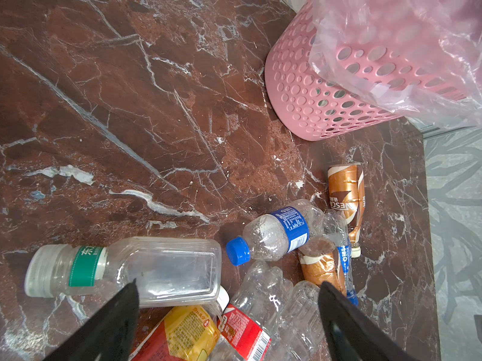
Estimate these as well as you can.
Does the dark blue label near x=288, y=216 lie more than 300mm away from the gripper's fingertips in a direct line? No
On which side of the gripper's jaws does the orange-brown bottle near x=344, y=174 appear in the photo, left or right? Right
